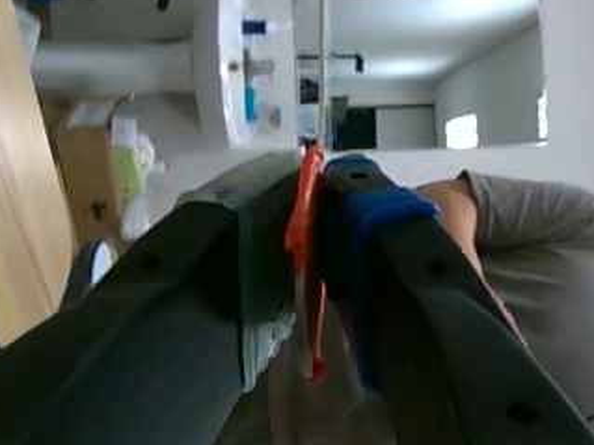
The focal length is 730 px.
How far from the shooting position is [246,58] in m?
2.411

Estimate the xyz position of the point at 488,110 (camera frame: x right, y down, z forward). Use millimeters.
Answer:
(719, -418, 2660)

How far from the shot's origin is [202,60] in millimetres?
2101

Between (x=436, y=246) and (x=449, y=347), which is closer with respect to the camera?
(x=449, y=347)

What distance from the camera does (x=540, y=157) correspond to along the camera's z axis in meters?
2.370

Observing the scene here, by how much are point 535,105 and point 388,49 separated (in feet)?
2.058

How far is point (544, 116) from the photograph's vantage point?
7.717 feet

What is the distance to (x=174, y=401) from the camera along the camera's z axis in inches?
3.48

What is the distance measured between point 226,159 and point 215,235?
7.399 ft

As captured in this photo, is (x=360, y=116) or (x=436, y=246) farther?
(x=360, y=116)

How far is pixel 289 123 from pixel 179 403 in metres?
2.382

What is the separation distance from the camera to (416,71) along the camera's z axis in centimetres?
282.8

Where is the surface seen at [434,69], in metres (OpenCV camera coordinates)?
(0.547, -0.606, 2.826)

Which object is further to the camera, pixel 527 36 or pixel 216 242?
pixel 527 36

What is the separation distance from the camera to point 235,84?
2.254 metres

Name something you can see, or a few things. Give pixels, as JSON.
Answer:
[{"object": "orange-red handle", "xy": [308, 257]}]

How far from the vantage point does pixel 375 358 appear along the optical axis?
104 millimetres

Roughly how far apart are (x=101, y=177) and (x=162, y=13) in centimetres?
60.2
